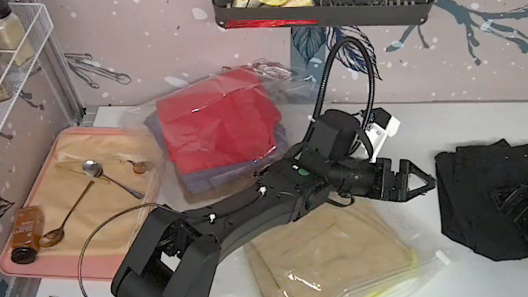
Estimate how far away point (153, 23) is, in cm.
111.9
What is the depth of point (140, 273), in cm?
53.9
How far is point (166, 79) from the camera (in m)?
1.228
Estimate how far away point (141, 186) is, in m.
1.075
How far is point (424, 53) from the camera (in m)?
1.194
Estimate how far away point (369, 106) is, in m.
0.804
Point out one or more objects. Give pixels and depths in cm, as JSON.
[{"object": "yellow green garment", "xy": [371, 294], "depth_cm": 87.5}, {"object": "red folded garment", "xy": [230, 119], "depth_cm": 106.6}]
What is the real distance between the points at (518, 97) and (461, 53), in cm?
21.1
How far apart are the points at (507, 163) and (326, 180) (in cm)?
52.1
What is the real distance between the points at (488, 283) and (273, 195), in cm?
52.7
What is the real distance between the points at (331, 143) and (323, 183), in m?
0.059
